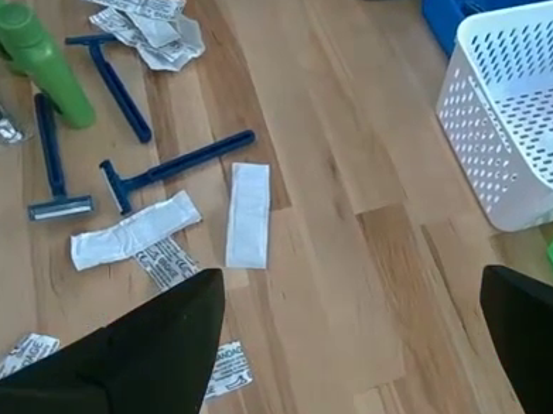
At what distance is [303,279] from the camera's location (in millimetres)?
322

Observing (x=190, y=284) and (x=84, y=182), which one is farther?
(x=84, y=182)

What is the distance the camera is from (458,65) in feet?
1.030

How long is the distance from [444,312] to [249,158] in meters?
0.185

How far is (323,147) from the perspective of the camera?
0.367 metres

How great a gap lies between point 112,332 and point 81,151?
1.059ft

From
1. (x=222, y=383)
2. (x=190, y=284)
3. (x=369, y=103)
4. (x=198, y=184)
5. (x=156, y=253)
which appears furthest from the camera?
(x=369, y=103)

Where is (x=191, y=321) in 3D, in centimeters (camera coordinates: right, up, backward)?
(-1.5, -2.1, -8.5)

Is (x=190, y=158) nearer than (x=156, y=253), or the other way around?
(x=156, y=253)

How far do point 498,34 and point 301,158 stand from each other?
0.577ft

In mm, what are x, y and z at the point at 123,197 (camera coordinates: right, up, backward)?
(-107, 7, -336)

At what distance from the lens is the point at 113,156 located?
364 millimetres

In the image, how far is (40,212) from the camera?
32.4 centimetres

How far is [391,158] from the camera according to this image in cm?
36.2

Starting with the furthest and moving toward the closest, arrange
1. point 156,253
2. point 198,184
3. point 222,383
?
1. point 198,184
2. point 156,253
3. point 222,383

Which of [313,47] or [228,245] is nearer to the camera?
[228,245]

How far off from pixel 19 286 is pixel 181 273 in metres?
0.108

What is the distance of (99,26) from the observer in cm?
40.5

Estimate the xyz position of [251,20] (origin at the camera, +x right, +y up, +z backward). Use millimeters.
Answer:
(-23, 173, -426)

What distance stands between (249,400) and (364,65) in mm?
289

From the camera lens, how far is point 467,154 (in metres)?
0.339

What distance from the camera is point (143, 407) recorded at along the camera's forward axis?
0.225 feet

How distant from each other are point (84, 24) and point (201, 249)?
243mm
